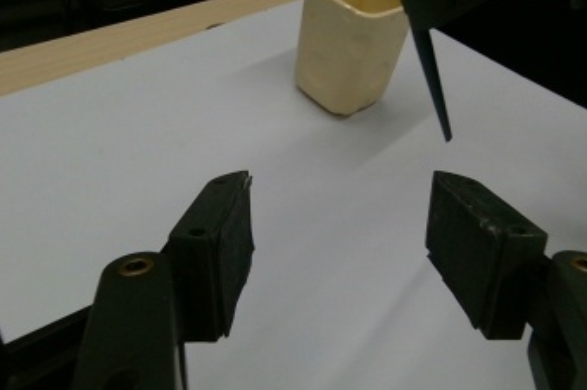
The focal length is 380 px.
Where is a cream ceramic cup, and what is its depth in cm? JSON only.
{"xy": [354, 26], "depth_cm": 30.6}
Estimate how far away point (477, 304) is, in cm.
8.5
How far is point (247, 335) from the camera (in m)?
0.236
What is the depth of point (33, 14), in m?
1.506
